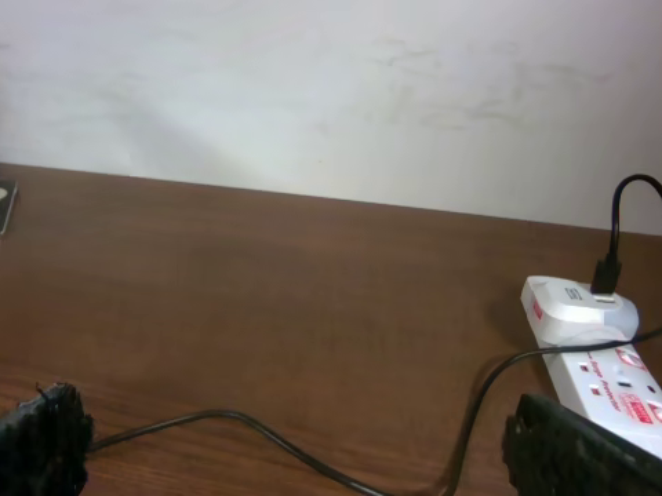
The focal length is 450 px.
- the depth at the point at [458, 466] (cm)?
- 28.0 cm
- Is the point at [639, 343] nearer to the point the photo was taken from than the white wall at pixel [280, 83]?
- Yes
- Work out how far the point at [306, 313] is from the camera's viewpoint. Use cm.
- 40.1 cm
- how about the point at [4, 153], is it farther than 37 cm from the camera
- Yes
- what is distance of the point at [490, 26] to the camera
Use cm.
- 51.1 cm
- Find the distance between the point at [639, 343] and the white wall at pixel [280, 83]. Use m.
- 0.470 m
